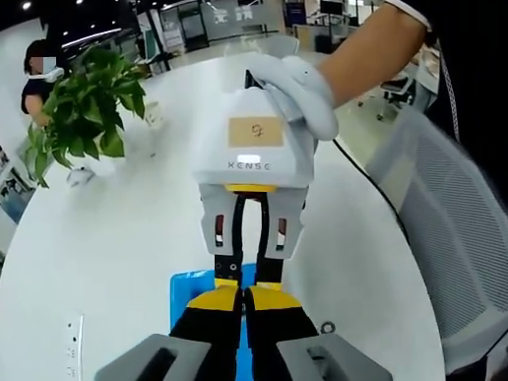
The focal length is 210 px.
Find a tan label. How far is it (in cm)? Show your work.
Position in the image: (250, 130)
Opposite edges: (228, 132), (282, 132)
Apparent span = 282 - 228 = 54 px
Physical span ≈ 2.5 cm
Depth = focal length × physical span / apparent span = 210 × 2.5 / 54 = 9.7 cm
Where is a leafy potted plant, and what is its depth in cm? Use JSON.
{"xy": [84, 100], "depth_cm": 30.2}
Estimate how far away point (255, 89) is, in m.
0.100
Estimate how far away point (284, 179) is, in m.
0.096
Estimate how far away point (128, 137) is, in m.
0.641
